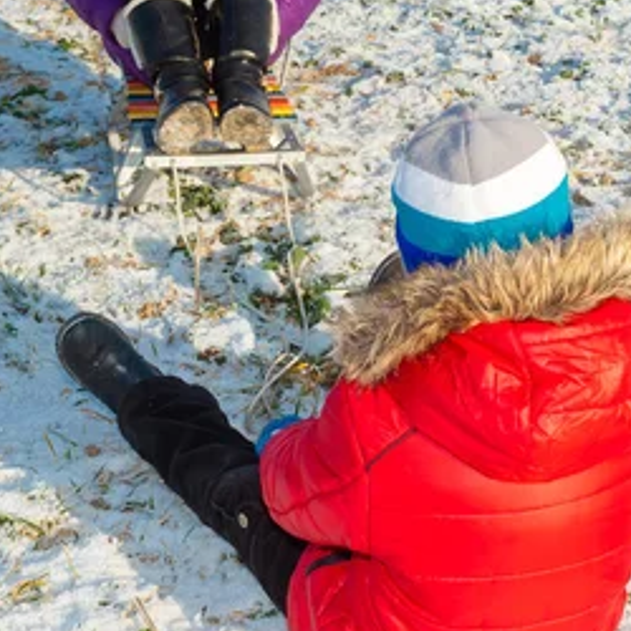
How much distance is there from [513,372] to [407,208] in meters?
0.39

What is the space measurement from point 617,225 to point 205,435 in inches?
57.1

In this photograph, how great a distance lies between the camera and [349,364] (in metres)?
2.42

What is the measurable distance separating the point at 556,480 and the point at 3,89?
4.25 meters

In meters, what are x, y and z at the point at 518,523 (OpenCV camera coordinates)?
(0.39, 0.40, 2.47)

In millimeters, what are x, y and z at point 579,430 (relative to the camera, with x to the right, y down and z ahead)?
(481, 207, 2356)

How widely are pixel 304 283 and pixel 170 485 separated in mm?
1322

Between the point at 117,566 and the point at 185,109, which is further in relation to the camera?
the point at 185,109

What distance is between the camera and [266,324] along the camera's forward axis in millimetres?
4305

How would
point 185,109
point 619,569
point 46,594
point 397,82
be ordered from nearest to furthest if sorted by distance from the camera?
point 619,569, point 46,594, point 185,109, point 397,82

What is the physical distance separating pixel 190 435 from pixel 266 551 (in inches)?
20.1

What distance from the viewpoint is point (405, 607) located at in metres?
2.60

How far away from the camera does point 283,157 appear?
440 centimetres

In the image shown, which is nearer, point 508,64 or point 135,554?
point 135,554

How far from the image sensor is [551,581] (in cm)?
260

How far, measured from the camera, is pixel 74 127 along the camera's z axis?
5.58 m

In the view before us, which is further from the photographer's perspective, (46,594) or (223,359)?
(223,359)

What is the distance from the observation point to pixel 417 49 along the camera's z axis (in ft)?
20.8

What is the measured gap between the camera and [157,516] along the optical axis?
11.4 ft

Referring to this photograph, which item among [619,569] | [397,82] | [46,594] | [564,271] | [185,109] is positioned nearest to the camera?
[564,271]

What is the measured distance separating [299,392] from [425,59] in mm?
2790

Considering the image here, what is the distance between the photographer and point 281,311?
437 centimetres

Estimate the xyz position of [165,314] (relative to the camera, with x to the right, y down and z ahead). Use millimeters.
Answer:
(-536, -5, 4317)
